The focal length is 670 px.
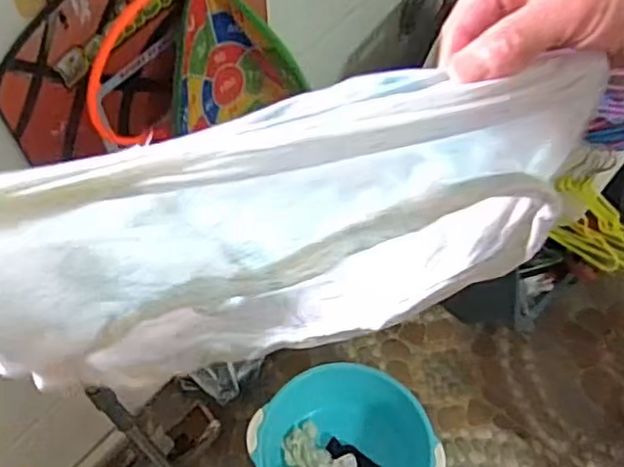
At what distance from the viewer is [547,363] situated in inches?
60.73

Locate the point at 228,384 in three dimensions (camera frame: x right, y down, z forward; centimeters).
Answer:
(-17.3, 31.5, 137.1)

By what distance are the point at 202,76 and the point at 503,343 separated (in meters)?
1.014

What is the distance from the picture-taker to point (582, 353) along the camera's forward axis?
1605 mm

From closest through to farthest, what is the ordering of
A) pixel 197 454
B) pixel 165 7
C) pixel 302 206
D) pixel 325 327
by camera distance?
pixel 302 206, pixel 325 327, pixel 165 7, pixel 197 454

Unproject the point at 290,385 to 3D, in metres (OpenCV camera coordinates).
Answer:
(-0.047, 0.334, 1.441)

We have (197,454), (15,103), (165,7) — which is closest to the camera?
(15,103)

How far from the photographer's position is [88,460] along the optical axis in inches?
52.66

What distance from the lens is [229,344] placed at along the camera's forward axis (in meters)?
0.423

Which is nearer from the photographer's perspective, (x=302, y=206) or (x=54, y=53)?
(x=302, y=206)

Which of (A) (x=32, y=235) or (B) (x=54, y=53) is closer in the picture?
(A) (x=32, y=235)

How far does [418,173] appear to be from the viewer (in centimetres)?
31.7

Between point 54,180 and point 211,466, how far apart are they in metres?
1.265

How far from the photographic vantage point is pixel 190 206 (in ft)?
0.951

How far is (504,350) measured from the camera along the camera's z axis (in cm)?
156.6

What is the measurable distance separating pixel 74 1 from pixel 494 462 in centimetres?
118.8

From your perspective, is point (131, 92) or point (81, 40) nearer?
point (81, 40)

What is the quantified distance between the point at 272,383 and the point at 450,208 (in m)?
1.273

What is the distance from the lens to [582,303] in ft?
5.238

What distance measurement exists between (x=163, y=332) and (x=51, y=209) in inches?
6.41

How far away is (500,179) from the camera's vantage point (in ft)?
1.042

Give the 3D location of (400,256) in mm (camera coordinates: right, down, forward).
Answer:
(52, 15, 391)

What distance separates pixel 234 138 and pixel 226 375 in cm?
115.1
